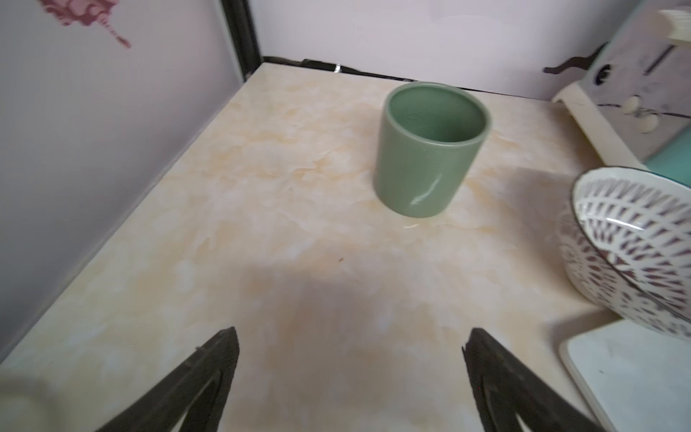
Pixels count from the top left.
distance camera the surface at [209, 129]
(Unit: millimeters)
Roughly 282 millimeters
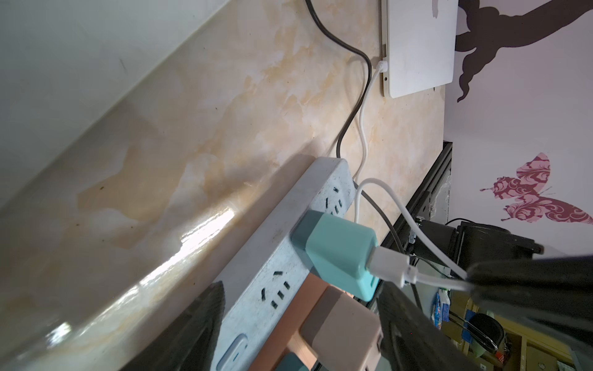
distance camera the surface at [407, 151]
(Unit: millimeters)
Roughly 344 millimeters
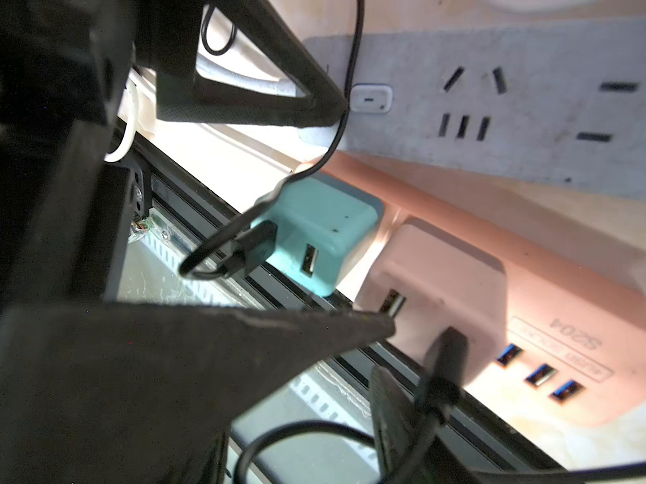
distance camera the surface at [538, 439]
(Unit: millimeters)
Roughly 172 millimeters
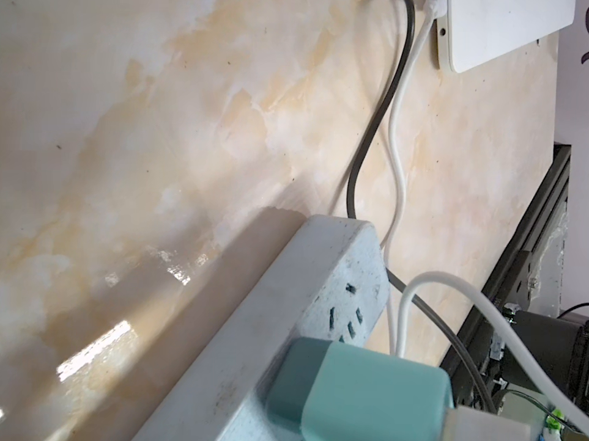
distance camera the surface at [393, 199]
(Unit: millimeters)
Roughly 222 millimeters
